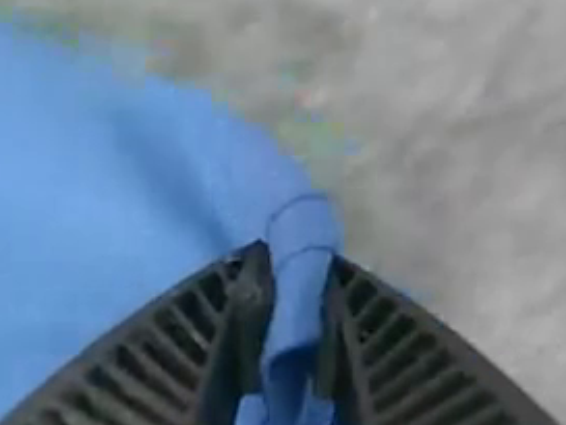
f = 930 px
Of the point at (x=426, y=421) and the point at (x=127, y=295), which is a longer way from the camera?
point at (x=127, y=295)
I want to know how far the point at (x=417, y=133) is from the camera. Answer in millimetres. Just the number.
172
What's the camera's distance to the point at (x=361, y=92)? Answer in millimetres. Just the number.
171
Give an estimate of the distance between the point at (x=361, y=92) and the point at (x=417, y=133). Answer in millimetres. Just the number.
13
What's the depth to the point at (x=564, y=27)? Answer in millimetres. Just the number.
169
Can you measure the point at (x=44, y=173) to the point at (x=426, y=421)? Answer in millimetres. Just the number.
82
What's the camera depth reading for the point at (x=492, y=260)? Answer in millimetres. Just the number.
177
How far into the scene is the point at (x=44, y=173), counting from the camera? Answer in millimetres. Just the number.
156
